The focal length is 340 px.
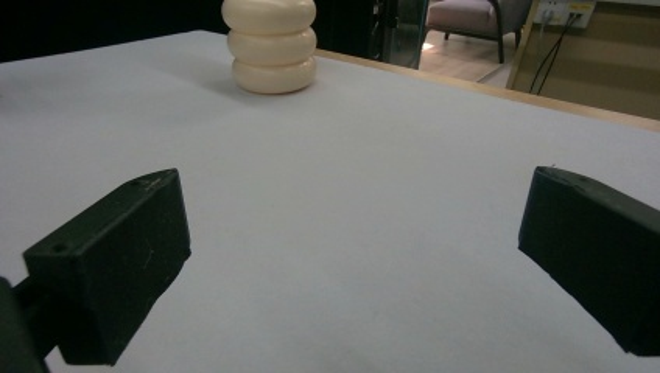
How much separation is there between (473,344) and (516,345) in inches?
0.73

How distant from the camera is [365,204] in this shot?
230 millimetres

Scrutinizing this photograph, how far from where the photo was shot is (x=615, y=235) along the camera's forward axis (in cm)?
6.6

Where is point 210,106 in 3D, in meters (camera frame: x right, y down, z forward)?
(-0.128, -0.087, 0.365)

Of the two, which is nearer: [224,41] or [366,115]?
[366,115]

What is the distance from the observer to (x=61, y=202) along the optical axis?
0.228m

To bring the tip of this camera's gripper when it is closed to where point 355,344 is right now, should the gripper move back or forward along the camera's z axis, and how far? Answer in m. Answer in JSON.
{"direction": "forward", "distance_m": 0.037}

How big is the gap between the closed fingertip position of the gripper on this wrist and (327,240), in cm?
9.4

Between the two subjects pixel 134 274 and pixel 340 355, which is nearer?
pixel 134 274

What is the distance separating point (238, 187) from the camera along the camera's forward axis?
246 mm

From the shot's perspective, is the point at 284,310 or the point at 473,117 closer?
the point at 284,310

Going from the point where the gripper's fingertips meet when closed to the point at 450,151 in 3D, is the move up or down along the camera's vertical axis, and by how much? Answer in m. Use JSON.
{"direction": "up", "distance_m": 0.036}

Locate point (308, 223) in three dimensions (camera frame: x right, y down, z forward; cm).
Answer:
(-1.3, 2.3, 21.5)

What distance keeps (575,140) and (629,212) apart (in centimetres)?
29.5

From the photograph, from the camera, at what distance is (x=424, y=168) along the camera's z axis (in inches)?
10.55

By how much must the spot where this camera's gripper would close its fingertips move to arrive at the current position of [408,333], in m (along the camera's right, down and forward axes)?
(0.027, 0.060, 0.041)

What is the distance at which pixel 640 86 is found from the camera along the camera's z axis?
1.173m

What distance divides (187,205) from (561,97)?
1538 mm

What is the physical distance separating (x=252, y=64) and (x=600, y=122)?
0.366m

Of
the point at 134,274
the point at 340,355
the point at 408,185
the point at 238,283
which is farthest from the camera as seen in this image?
the point at 408,185

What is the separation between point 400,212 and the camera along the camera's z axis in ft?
0.734

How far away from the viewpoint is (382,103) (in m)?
0.378

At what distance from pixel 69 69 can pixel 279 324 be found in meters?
0.520

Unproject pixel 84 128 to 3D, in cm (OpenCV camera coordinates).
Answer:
(-23.4, -5.6, 32.1)

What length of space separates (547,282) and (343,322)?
110 millimetres

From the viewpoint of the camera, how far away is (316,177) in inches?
10.10

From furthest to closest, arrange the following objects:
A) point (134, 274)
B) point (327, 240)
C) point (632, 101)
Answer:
point (632, 101) > point (327, 240) > point (134, 274)
